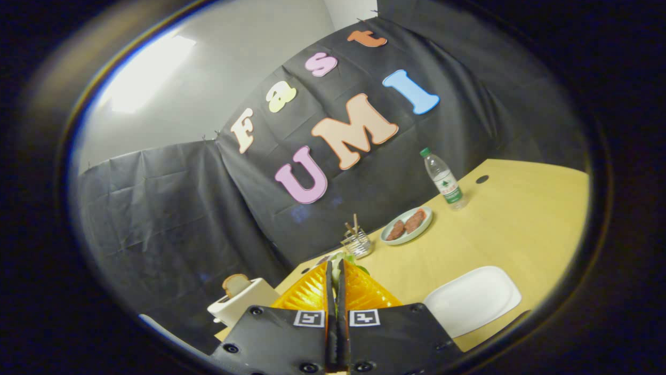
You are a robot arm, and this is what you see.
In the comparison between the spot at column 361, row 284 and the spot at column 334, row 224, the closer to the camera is the spot at column 361, row 284.
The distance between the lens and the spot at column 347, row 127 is 86.2 centimetres.
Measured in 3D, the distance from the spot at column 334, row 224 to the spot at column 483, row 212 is 76.5 centimetres.
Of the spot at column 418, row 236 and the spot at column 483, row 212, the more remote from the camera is the spot at column 418, row 236.
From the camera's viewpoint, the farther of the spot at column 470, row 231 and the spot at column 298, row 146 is the spot at column 298, row 146.
